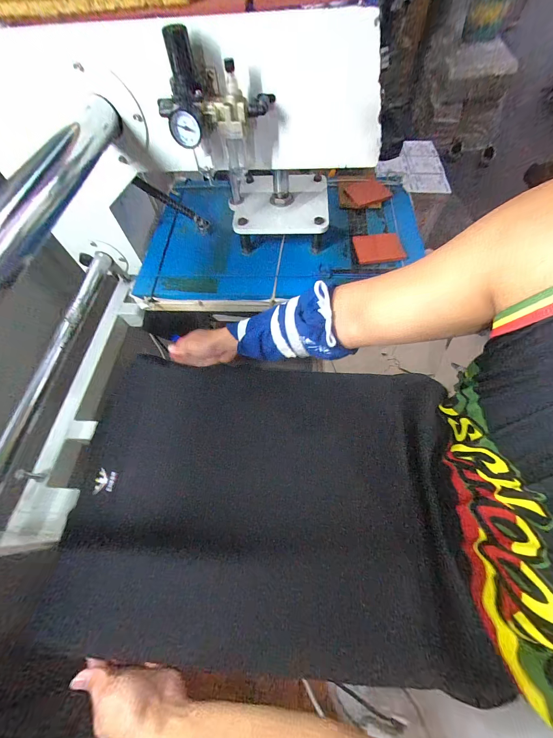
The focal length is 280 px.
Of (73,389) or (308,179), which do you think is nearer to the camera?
(308,179)

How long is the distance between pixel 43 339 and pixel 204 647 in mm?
800

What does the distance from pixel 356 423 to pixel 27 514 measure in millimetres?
648

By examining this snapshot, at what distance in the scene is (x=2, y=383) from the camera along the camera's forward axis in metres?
0.680

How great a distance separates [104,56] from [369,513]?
72.9 centimetres

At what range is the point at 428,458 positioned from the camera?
44.5cm

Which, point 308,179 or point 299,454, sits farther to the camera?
point 308,179

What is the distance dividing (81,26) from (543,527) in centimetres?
67.3

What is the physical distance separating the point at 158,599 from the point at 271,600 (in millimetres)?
156

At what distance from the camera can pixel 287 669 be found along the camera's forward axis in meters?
0.342

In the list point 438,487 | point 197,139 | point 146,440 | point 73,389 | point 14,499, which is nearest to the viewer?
point 197,139

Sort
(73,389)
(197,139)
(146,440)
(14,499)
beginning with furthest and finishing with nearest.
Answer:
1. (73,389)
2. (14,499)
3. (146,440)
4. (197,139)

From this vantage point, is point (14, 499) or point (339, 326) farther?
point (14, 499)

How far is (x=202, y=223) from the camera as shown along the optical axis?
0.622m

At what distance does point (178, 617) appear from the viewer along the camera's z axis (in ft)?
1.223

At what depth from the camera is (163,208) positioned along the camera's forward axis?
601 mm

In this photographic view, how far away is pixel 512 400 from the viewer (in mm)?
210

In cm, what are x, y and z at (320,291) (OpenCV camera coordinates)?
(5.7, -10.0, 35.5)

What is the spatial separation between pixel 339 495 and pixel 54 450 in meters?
0.593

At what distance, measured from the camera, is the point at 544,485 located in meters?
0.188

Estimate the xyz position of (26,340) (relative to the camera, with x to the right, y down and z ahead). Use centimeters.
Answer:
(-65.6, -7.4, 72.2)

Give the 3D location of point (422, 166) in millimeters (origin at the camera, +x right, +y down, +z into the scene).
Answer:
(697, -967, 1314)

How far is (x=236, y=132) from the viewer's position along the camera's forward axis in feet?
1.217
